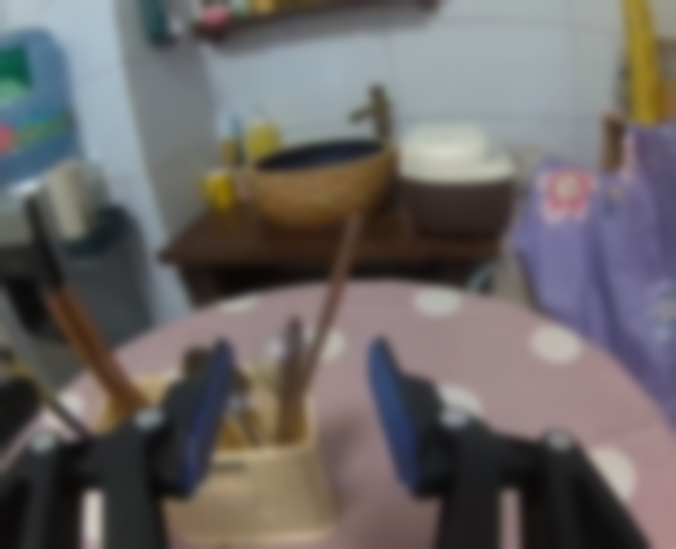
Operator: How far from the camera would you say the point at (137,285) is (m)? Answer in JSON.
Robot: {"estimate_m": 0.978}
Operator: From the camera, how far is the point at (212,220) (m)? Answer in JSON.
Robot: {"estimate_m": 0.975}
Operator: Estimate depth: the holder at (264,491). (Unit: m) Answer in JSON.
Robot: {"estimate_m": 0.194}
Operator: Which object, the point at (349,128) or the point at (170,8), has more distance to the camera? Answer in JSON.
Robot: {"estimate": "point at (349,128)"}
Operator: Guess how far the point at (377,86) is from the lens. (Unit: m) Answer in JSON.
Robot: {"estimate_m": 0.907}
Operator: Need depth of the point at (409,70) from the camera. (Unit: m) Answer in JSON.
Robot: {"estimate_m": 0.936}
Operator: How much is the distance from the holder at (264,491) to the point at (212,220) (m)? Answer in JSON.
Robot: {"estimate_m": 0.885}
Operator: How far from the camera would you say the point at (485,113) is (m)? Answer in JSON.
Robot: {"estimate_m": 0.961}
